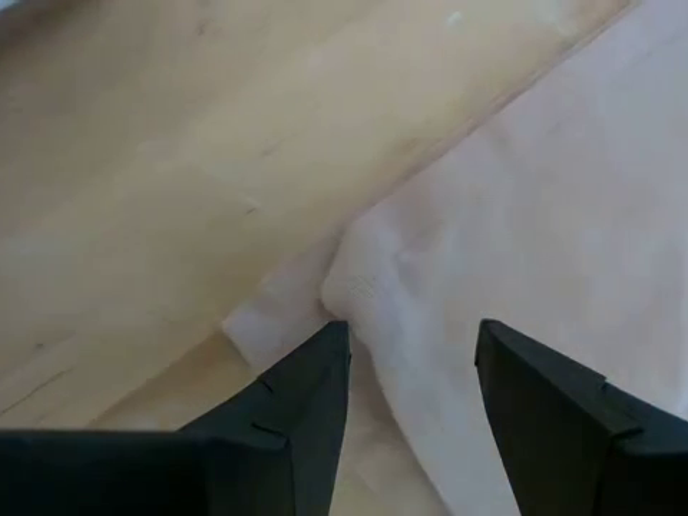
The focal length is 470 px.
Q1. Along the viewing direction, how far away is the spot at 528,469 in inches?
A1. 3.0 inches

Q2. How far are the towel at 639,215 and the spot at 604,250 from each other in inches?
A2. 0.7 inches

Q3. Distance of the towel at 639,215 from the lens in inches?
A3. 5.6 inches

